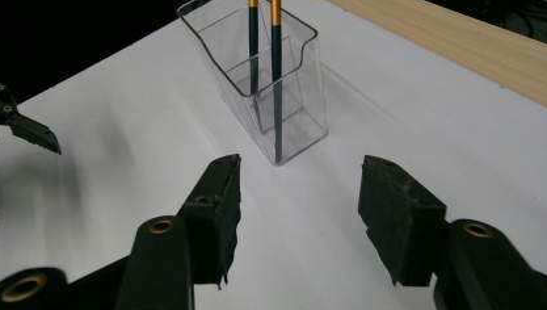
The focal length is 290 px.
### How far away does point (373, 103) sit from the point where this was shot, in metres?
Approx. 0.271 m

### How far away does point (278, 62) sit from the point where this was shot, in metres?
Approx. 0.220 m

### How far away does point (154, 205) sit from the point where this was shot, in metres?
Approx. 0.263 m

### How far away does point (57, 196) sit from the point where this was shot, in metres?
Approx. 0.299 m

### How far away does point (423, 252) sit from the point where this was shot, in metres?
Approx. 0.072 m

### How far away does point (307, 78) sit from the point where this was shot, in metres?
Approx. 0.198 m

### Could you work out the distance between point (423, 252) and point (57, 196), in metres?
Approx. 0.351 m

